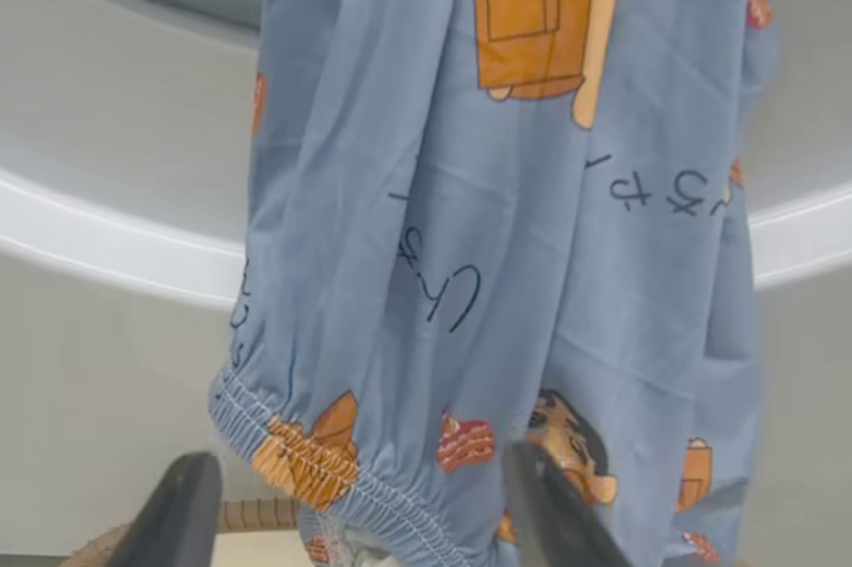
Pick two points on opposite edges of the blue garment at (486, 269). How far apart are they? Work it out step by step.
Physical span ≈ 12.8 cm
Edge pixels: (246, 248), (752, 293)
Span in the image = sqrt((752 - 246)^2 + (293 - 248)^2) = 508 px
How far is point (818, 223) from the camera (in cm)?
20.2
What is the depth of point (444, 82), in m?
0.149
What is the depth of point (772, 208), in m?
0.206
